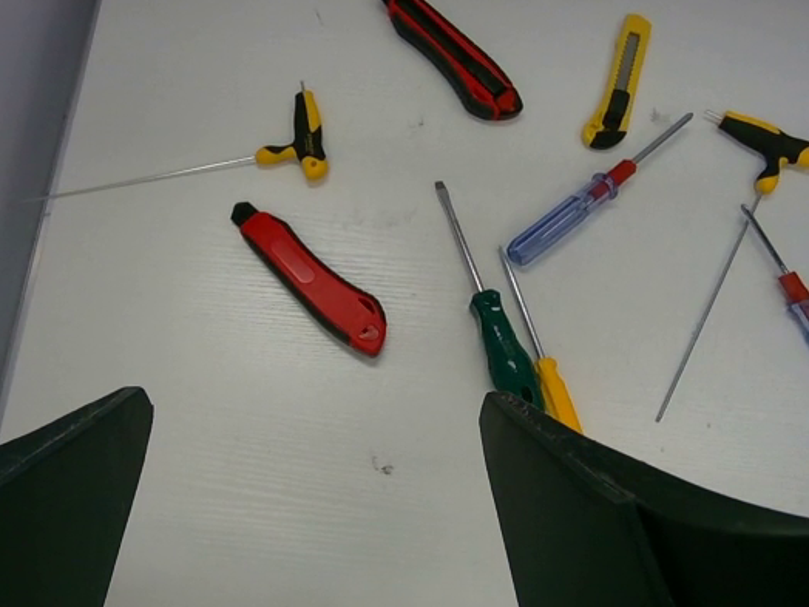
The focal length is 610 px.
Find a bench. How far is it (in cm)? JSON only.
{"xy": [236, 495], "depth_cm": 42.6}
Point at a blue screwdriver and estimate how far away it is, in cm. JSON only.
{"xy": [575, 217], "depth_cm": 45.2}
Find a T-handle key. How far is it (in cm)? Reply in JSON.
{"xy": [300, 138], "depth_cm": 47.1}
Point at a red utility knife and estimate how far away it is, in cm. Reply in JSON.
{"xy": [309, 278], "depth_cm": 43.8}
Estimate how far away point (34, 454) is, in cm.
9.8
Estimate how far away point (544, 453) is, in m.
0.107
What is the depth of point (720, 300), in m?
0.445
